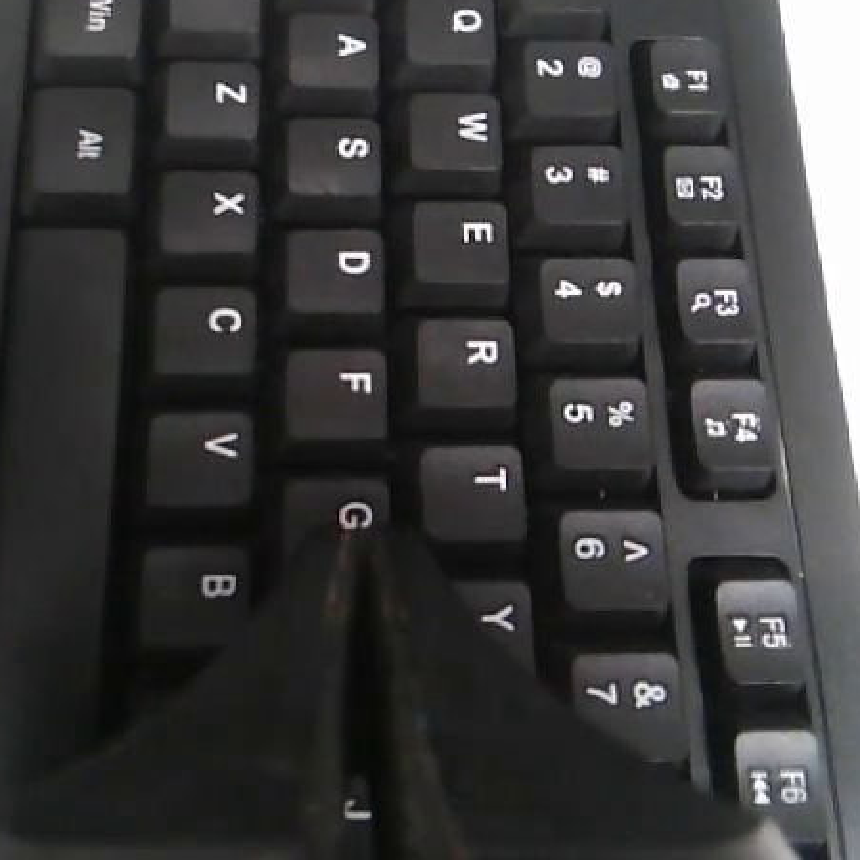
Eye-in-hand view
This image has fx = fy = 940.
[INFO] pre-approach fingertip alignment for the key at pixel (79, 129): 4.3 cm to the left and 5.8 cm up
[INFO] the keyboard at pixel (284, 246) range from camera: 14.2 cm
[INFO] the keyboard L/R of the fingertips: left
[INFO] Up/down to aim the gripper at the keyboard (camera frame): up
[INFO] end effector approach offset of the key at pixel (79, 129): 5.0 cm
